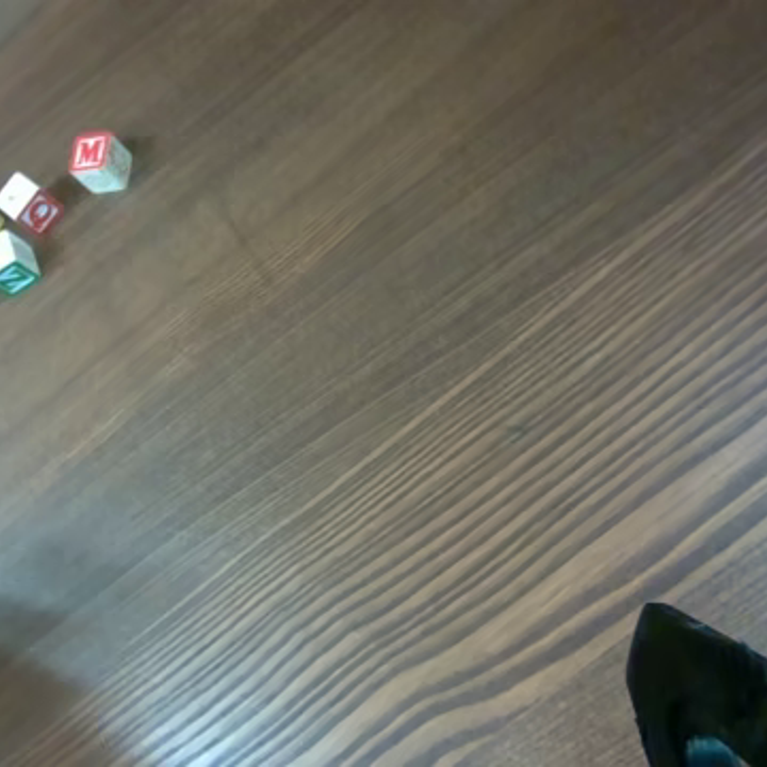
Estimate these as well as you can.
(1) Am I right that the numbered block seen at <101, 158> is wider than 7.5 centimeters? Format: JSON
Solution: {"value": false}
(2) Distance of the numbered block seen at <101, 158> from the lens? Measure in centimetres. Format: JSON
Solution: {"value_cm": 48.3}
